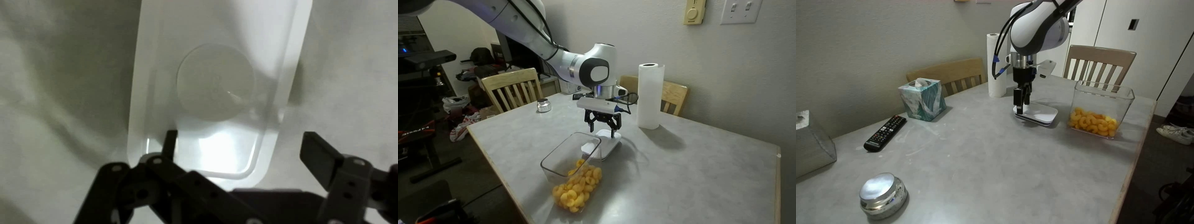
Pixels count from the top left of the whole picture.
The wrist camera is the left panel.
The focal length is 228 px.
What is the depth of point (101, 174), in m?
0.10
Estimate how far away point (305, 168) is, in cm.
21.6
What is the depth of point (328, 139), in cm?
20.9
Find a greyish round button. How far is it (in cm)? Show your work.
Pixel: (216, 82)
Endpoints: (176, 80), (255, 85)
Span in pixels = √((255 − 176)² + (85 − 80)²) = 79 px
Physical span ≈ 6.3 cm
Depth = focal length × physical span ÷ span in pixels = 228 × 6.3 ÷ 79 = 18.2 cm
